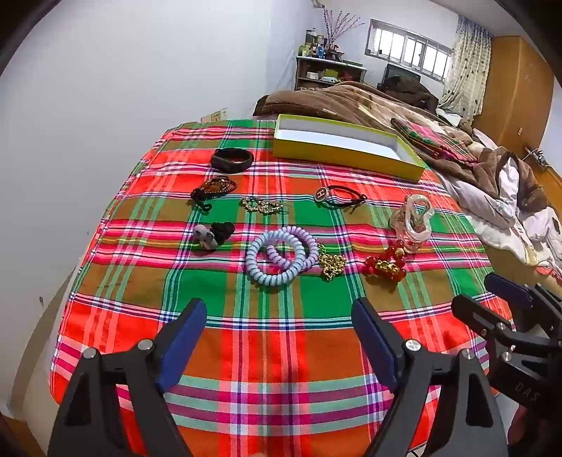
As the crow flies, the surface at 325,83 to the surface at 151,175 is 2337mm.
From the viewpoint, the surface at 329,127 is farther than the surface at 188,339 by approximately 329mm.
Of the surface at 325,83 and the surface at 197,133, the lower depth value goes to the surface at 197,133.
The camera sees the surface at 446,184 at a depth of 484mm.
In camera coordinates, the surface at 151,175 has a depth of 284mm.
The surface at 237,368 sits 137mm from the camera.
